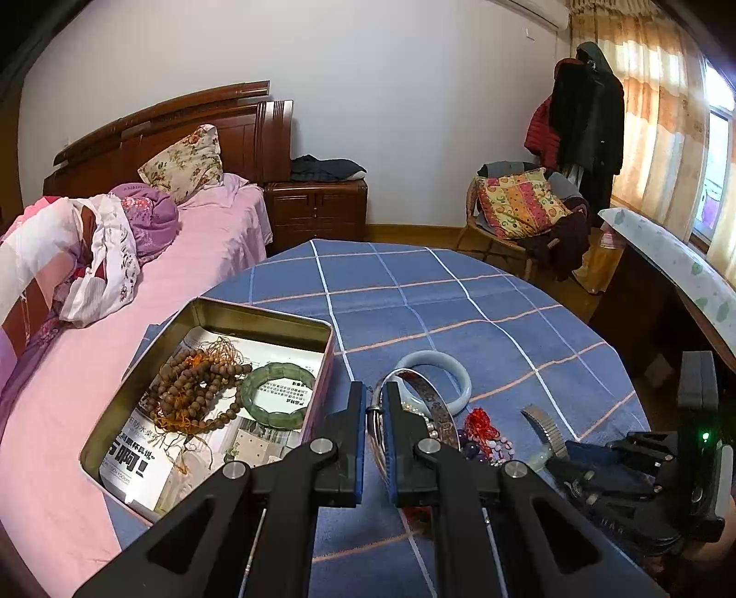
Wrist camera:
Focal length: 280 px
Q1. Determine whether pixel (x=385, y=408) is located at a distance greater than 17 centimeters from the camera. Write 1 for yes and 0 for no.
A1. 0

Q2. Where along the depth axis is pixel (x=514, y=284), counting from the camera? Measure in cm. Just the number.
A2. 39.4

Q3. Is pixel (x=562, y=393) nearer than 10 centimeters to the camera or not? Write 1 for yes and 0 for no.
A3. 0

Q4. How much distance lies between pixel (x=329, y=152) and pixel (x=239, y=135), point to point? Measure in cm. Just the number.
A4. 58.8

